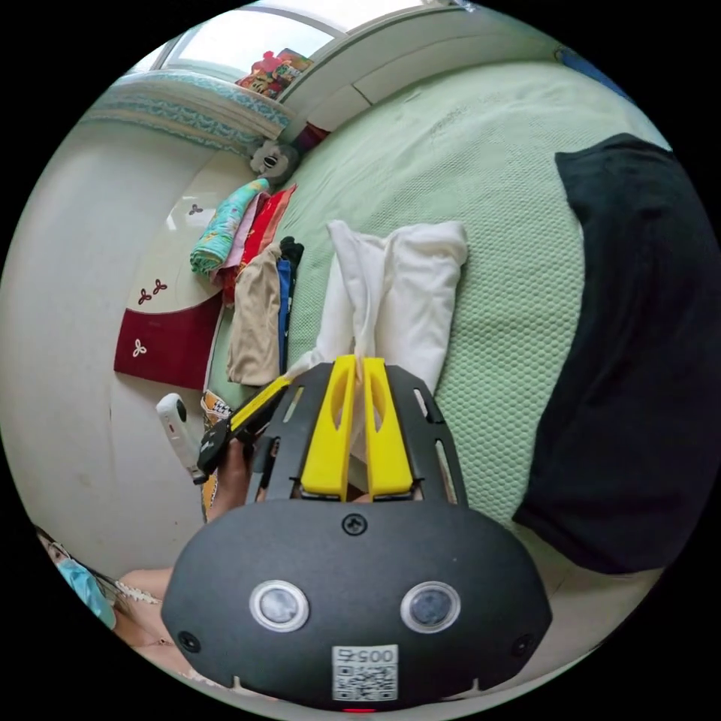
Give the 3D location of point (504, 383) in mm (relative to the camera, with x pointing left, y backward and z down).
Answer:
(-129, -166, 16)

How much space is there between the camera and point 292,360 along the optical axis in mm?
454

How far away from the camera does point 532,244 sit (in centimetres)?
15.6

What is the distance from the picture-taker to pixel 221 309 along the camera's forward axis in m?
1.013

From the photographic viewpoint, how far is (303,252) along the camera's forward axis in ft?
1.690

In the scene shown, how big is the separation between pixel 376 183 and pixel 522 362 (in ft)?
1.559

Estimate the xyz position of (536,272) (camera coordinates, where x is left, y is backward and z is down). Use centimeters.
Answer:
(-17.3, -15.3, -9.3)

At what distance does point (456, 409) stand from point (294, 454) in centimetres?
17.8

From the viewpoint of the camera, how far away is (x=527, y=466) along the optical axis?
137 millimetres

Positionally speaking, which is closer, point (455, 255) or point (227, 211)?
point (455, 255)

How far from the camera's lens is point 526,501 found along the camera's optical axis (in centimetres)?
11.6

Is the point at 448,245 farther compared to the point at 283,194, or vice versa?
the point at 283,194

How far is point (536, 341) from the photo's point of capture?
0.148 metres

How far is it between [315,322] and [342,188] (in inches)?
16.81

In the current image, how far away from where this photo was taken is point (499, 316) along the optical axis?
0.179m

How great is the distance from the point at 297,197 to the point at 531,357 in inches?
42.66

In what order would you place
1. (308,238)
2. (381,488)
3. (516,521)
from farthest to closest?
(308,238)
(516,521)
(381,488)

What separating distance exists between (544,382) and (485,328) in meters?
0.078

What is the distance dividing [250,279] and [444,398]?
1.794 ft

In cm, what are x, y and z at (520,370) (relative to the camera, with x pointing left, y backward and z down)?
(-14.0, -15.5, 0.4)

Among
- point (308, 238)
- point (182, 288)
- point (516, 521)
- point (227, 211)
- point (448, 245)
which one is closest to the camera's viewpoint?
point (516, 521)

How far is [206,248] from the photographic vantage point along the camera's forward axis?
0.693 meters

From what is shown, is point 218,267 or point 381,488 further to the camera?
point 218,267
